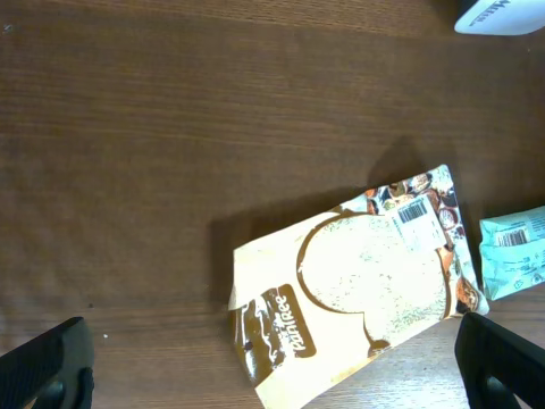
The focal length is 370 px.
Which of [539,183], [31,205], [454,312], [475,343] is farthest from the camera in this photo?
[539,183]

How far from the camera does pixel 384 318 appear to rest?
32.7cm

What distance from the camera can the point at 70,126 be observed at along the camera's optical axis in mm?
301

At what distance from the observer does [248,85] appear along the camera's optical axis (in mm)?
320

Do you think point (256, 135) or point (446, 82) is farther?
point (446, 82)

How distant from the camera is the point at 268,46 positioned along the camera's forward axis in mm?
321

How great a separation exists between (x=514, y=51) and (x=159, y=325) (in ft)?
1.388

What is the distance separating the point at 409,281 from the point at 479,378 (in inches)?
10.29

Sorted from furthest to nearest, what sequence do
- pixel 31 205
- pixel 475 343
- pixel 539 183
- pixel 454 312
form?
1. pixel 539 183
2. pixel 454 312
3. pixel 31 205
4. pixel 475 343

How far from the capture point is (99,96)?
30.3 centimetres

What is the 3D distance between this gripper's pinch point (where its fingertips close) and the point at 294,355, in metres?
0.241

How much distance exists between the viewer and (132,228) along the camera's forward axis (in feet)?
1.024

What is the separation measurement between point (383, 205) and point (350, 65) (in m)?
0.130

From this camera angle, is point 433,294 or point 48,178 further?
point 433,294

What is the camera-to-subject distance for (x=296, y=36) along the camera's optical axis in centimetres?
32.3

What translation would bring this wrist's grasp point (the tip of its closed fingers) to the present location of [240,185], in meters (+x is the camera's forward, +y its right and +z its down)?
(0.228, -0.029, -0.050)

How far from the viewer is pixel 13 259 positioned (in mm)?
300

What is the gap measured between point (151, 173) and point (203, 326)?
0.462 ft

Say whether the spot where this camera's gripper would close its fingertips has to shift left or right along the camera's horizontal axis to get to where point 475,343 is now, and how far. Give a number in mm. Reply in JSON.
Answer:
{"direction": "right", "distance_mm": 48}

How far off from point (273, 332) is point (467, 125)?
0.266 meters

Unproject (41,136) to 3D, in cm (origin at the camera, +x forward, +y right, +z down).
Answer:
(29.8, -18.7, -5.5)

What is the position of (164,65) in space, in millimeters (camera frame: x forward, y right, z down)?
(309, -91, -116)

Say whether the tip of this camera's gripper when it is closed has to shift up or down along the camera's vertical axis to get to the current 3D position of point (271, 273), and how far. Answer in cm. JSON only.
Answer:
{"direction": "down", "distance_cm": 2.3}

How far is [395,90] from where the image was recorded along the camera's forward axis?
339 millimetres

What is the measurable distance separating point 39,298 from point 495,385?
0.333 meters

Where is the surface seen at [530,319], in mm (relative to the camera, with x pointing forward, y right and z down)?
(374, 268, 119)
